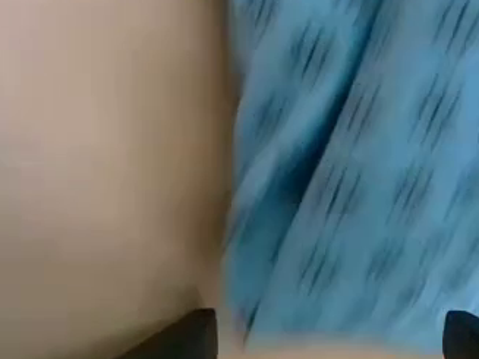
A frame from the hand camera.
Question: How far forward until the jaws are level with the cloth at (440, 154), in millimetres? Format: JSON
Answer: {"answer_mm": 10}

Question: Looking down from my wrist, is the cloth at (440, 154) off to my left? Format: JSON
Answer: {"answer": false}

